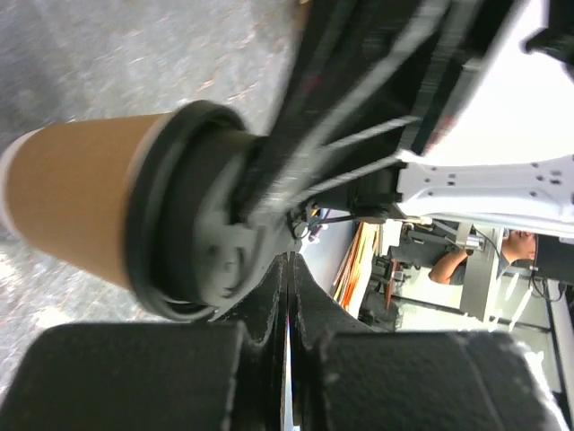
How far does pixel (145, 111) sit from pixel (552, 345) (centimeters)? 461 cm.
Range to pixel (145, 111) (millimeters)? 225 mm.
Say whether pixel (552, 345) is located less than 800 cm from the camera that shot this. Yes.
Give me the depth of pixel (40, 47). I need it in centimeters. 16 cm.
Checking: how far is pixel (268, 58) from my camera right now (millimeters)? 370 mm.
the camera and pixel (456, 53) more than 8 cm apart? Yes.
